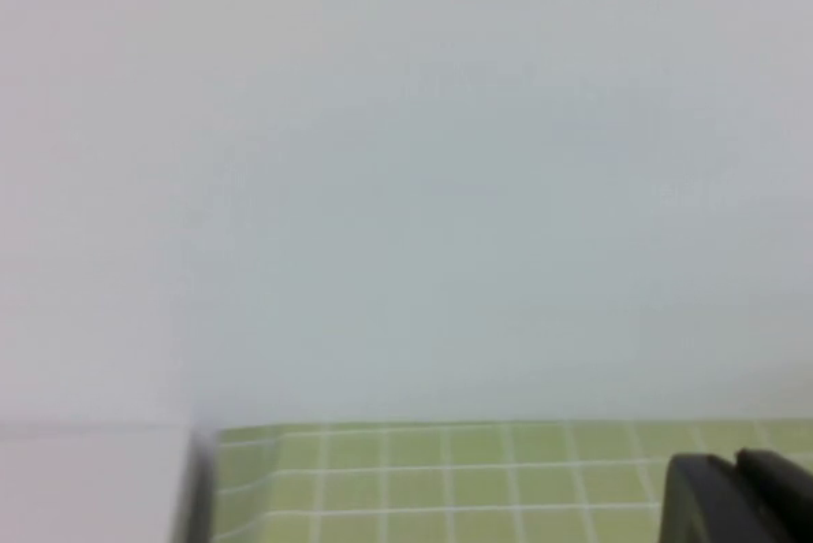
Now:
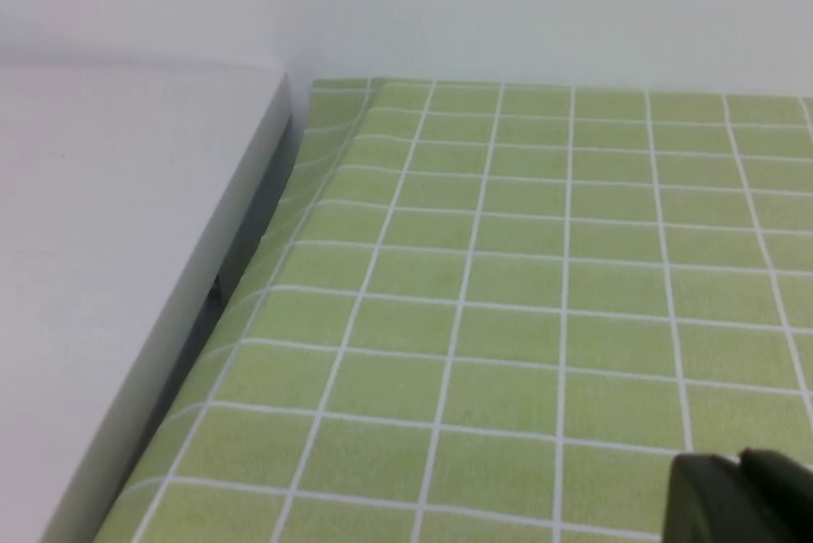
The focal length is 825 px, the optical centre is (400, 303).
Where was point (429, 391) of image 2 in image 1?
out of view
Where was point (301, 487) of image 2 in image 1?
out of view
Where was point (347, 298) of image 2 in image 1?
out of view
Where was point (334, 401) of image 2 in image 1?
out of view
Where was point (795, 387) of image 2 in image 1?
out of view
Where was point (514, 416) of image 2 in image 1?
out of view
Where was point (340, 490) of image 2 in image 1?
out of view
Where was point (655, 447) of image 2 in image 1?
out of view
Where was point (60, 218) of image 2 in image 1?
out of view
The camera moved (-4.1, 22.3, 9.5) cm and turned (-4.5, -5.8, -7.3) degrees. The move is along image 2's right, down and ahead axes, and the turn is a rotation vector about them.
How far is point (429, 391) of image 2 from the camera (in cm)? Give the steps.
In image 1: out of view, so can't triangulate
Depth by eye ≈ 31.4 cm
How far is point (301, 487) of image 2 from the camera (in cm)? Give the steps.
In image 1: out of view, so can't triangulate
Depth by eye ≈ 27.8 cm
